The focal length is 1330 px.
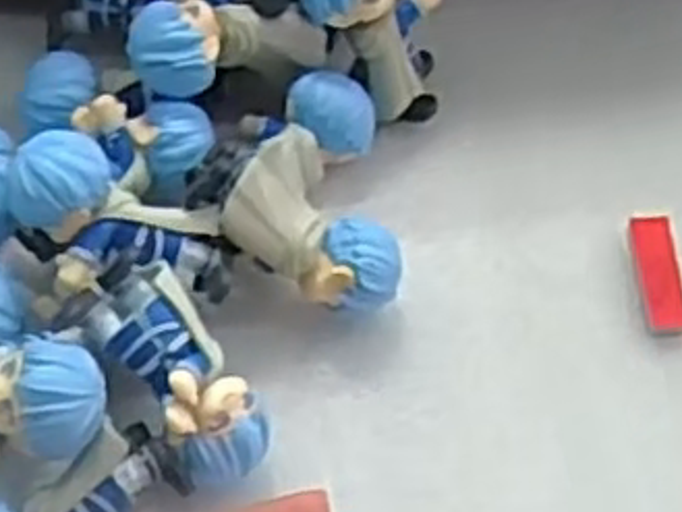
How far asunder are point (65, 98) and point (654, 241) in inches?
6.96

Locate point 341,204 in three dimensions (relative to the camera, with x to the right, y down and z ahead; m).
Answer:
(0.000, -0.016, 0.402)

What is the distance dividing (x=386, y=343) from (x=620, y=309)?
0.068m

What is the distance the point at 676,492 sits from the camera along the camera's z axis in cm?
34.9

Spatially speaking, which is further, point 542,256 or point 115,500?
point 542,256

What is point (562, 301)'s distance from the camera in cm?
38.3

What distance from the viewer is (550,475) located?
35.0 cm

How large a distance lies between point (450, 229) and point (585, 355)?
5.6 cm

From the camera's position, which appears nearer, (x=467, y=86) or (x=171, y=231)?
(x=171, y=231)

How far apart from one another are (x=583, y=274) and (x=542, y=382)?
1.55 inches

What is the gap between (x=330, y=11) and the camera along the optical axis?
0.384m

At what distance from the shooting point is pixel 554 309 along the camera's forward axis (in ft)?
1.251

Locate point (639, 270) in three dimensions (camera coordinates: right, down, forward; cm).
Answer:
(8.6, 0.4, 38.7)

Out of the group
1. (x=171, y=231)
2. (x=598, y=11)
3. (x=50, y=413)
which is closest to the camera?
(x=50, y=413)

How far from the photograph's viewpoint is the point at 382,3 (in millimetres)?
387

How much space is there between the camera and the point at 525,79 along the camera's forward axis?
43.1cm

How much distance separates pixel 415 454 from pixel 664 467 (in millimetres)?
65

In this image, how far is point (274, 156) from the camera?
1.168 feet

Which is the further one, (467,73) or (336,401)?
(467,73)

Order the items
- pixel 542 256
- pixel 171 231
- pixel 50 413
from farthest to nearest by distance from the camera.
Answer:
pixel 542 256
pixel 171 231
pixel 50 413

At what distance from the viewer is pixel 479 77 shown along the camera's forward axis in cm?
42.9

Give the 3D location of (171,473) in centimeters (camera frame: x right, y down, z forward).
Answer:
(-4.1, 5.3, 31.9)

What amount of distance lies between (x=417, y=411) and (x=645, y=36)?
16.4cm
